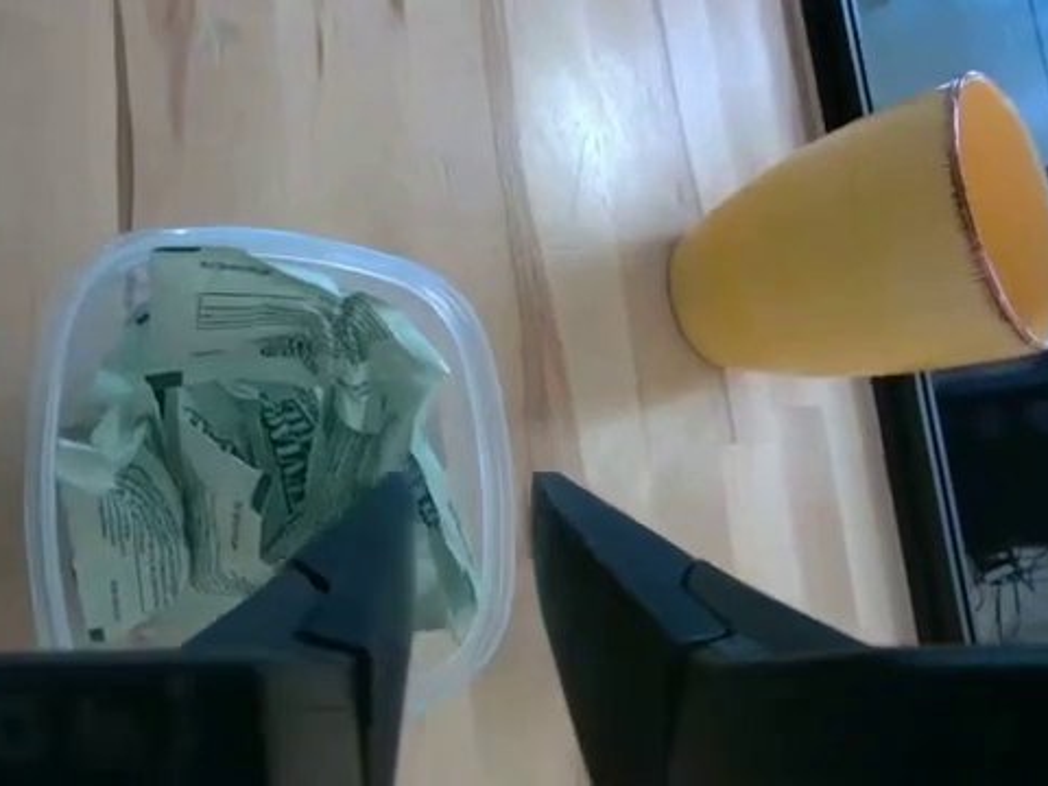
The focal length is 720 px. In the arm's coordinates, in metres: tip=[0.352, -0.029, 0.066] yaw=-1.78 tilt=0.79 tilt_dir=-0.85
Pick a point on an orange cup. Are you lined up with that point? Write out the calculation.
Orange cup: pixel (874, 265)
Going straight down, the gripper lands at: (298, 531)
Error right in the image ≈ 0.146 m
Error up in the image ≈ 0.078 m
Image right, in the arm's axes = (cos(yaw), sin(yaw)) = (cos(-1.78), sin(-1.78)) = (-0.208, -0.978)
Image up, in the arm's axes = (-sin(yaw), cos(yaw)) = (0.978, -0.208)
Move = error right · image right + error up · image up = 0.146 · (-0.208, -0.978) + 0.078 · (0.978, -0.208) = (0.046, -0.159) m
Target = tip + move = (0.352, -0.029) + (0.046, -0.159) = (0.398, -0.188) m
Distance to move = √(0.046² + (-0.159)²) = 0.166 m
Lined up (within 0.02 m)? 0.166 ≥ 0.02, so no
